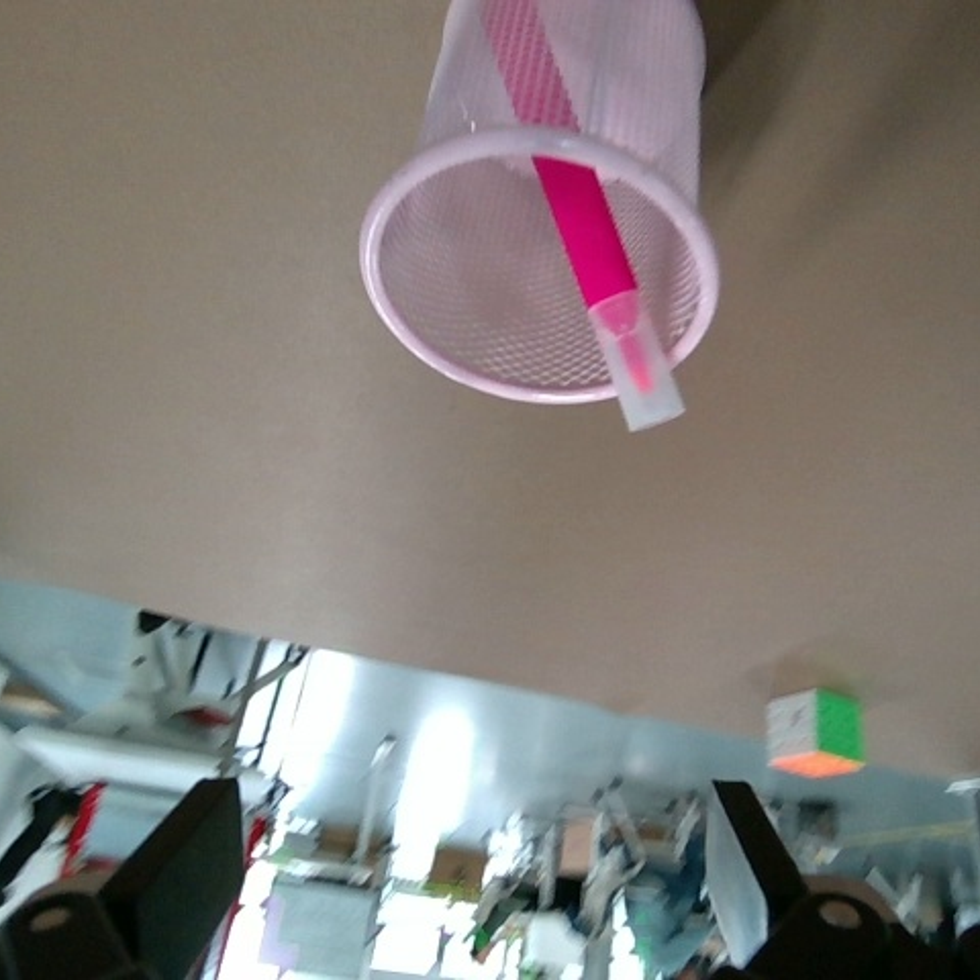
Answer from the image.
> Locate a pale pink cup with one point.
[523, 246]
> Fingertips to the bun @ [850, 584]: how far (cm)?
No bun visible.
